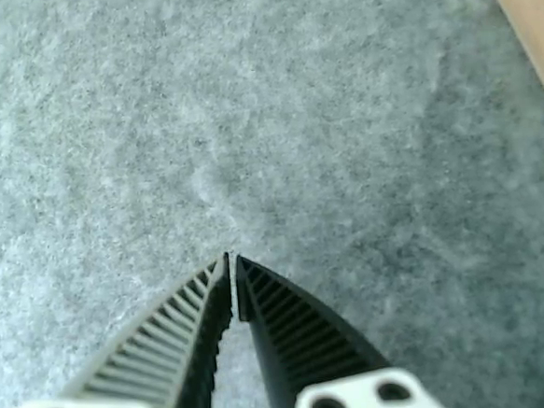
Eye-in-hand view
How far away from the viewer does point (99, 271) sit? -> ~17.4cm
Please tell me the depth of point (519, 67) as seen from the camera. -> ~13.1cm
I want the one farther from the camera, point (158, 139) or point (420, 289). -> point (158, 139)
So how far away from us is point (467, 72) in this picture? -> ~13.6cm
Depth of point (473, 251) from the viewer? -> ~12.9cm
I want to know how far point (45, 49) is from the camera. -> ~20.2cm
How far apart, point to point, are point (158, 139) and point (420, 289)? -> ~11.4cm
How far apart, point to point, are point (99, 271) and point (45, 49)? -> ~11.2cm
